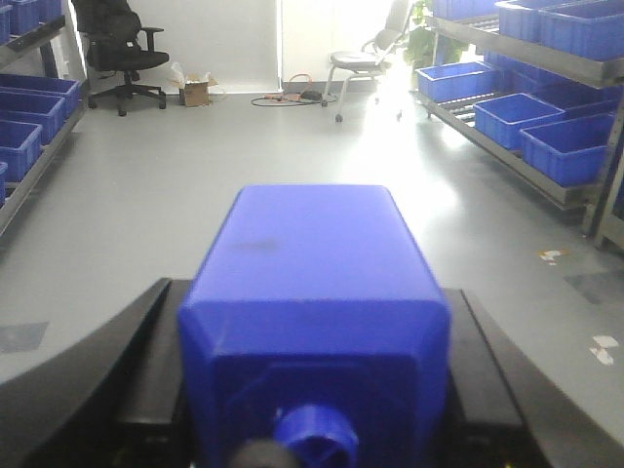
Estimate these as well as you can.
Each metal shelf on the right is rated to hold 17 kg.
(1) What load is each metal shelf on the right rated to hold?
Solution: Each metal shelf on the right is rated to hold 17 kg.
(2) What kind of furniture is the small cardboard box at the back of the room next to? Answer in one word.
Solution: Chair
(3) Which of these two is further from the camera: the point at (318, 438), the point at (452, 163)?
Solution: The point at (452, 163).
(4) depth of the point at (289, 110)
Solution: ~3.82 metres.
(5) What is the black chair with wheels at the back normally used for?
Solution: It is normally used for sitting on, often at a desk.
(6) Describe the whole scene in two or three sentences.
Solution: A glossy blue object is held up close to the camera, between dark gripper parts, above a smooth grey floor. Metal shelves holding blue plastic bins line the left and right sides of the room. Two chairs, a small cardboard box and a coiled cable are at the far end, with some green leaves near the right-hand chair.
